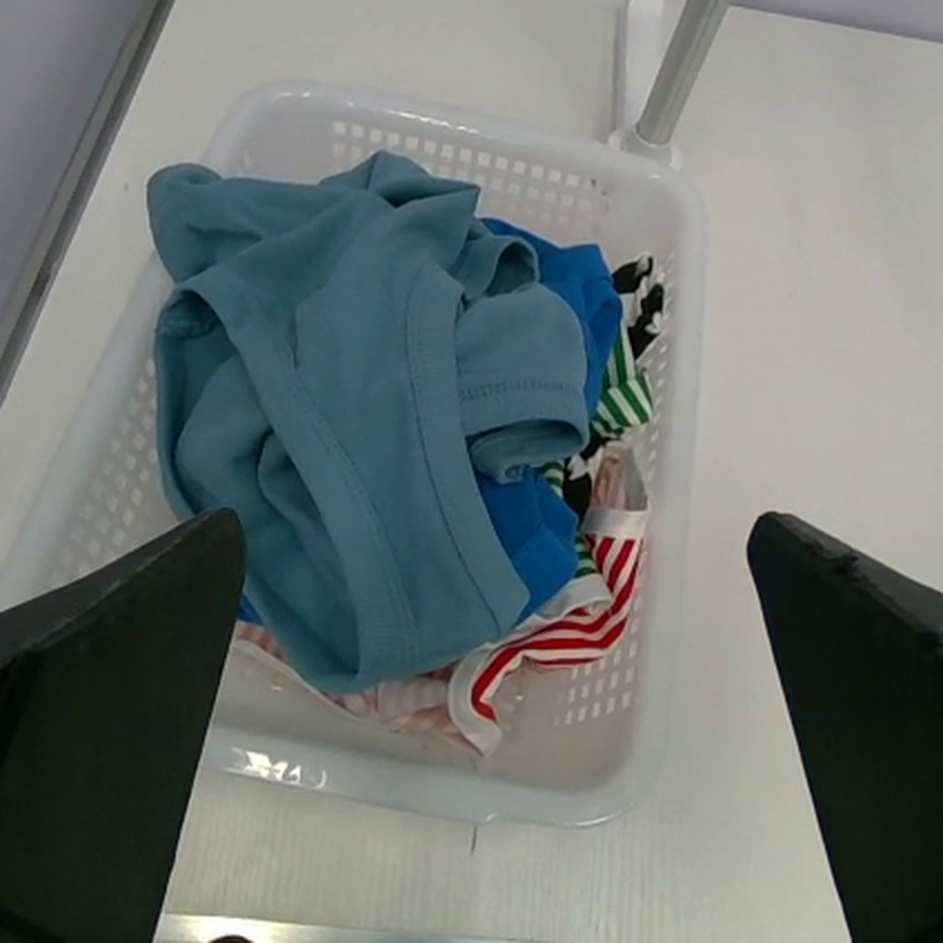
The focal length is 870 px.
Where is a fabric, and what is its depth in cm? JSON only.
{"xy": [363, 352], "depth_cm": 32.7}
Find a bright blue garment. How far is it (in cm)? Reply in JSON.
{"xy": [537, 525], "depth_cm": 34.1}
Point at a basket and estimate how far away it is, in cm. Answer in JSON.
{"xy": [581, 755], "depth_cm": 35.6}
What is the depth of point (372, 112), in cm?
47.7
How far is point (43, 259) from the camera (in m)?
0.550
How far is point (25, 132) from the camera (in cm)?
54.5
